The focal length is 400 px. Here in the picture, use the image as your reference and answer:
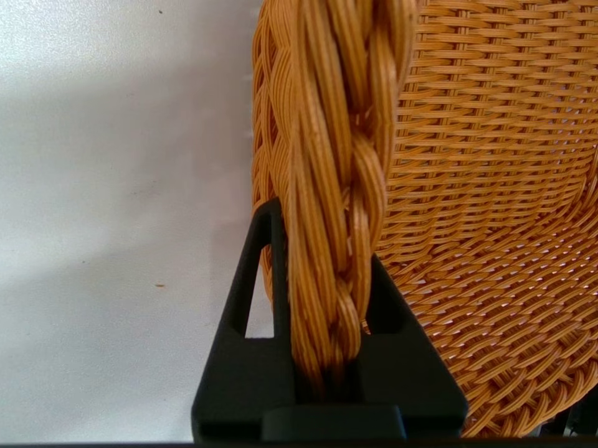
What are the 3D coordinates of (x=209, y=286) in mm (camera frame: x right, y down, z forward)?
(-36, 25, 159)

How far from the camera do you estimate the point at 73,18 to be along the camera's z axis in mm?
108

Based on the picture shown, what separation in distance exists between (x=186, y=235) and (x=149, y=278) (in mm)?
21

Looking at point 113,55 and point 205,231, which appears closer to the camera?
point 113,55

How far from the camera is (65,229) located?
4.87 inches

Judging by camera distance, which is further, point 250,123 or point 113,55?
point 250,123

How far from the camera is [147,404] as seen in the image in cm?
16.1

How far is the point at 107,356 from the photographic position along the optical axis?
5.70 inches

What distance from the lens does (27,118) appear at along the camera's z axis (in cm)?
10.9

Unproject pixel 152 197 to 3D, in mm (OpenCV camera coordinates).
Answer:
(-51, -9, 136)

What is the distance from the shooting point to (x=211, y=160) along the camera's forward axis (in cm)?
14.3

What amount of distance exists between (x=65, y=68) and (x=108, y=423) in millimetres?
131

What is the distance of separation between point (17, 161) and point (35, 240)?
0.082ft

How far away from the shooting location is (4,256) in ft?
0.382

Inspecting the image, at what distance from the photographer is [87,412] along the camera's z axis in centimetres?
14.7

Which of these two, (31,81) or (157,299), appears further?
(157,299)

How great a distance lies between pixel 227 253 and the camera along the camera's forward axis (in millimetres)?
159

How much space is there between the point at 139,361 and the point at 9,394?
43 mm

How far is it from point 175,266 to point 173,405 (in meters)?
0.066

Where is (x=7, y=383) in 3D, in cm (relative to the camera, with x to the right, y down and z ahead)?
(-9.9, 5.4, 12.8)

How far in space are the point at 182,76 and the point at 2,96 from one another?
0.167ft
